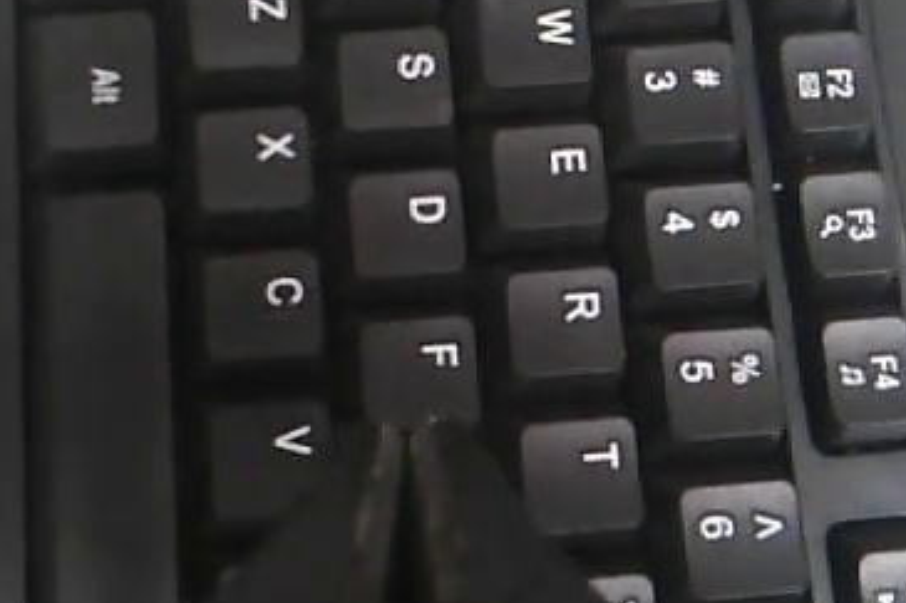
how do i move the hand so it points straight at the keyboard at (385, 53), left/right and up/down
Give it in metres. Left by 0.001 meters, up by 0.040 meters
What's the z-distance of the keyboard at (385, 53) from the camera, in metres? Around 0.162 meters
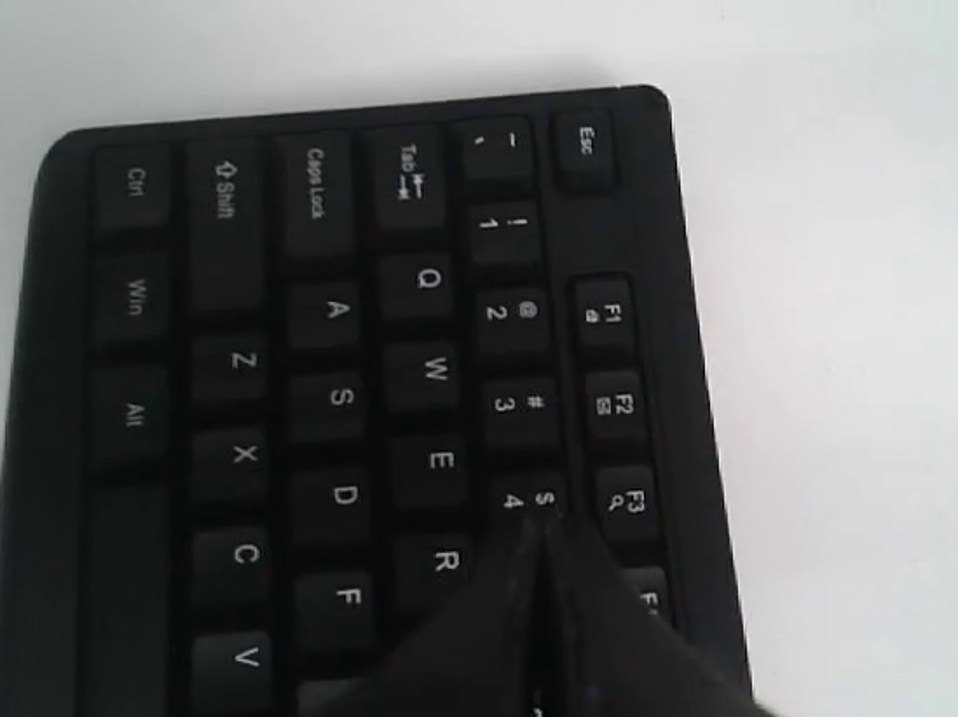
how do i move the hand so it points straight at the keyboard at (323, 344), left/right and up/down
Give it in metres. Left by 0.042 meters, up by 0.021 meters
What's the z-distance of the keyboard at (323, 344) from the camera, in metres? Around 0.173 meters
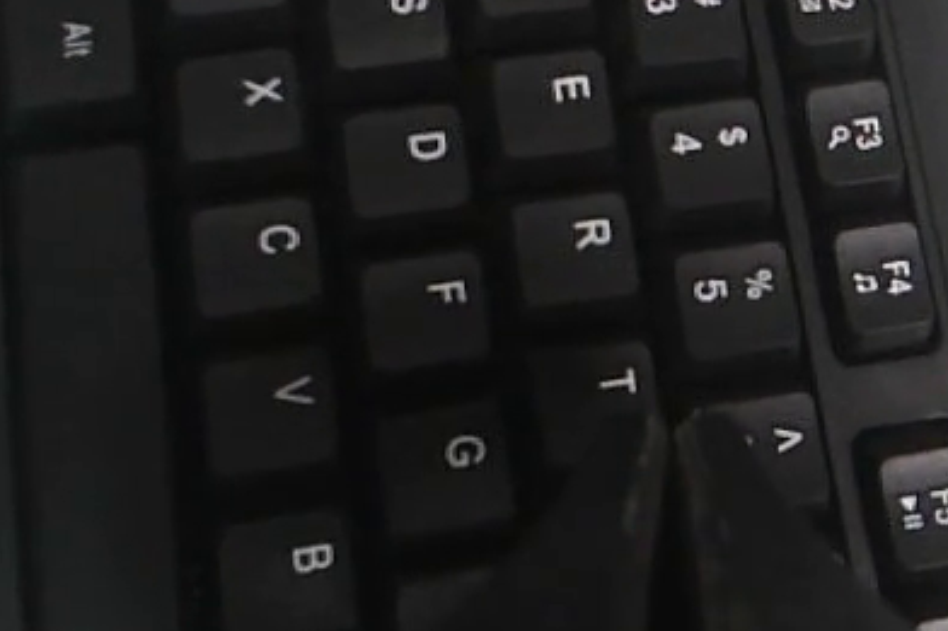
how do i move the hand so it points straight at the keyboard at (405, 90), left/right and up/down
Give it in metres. Left by 0.033 meters, up by 0.037 meters
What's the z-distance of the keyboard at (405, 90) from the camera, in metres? Around 0.153 meters
